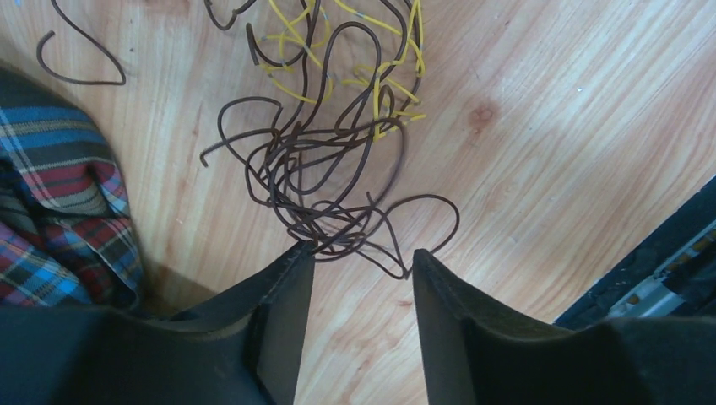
Quick one: depth of the spot at pixel [479, 60]?
17.0 centimetres
closer to camera: the spot at pixel [697, 212] or the spot at pixel [227, 298]?
The spot at pixel [227, 298]
Estimate how far from the lens the spot at pixel [412, 175] is.
20.2 centimetres
Report the depth value at the spot at pixel [250, 243].
23.9 centimetres
I'd like the distance from the camera to the spot at pixel [21, 167].
18.8 centimetres
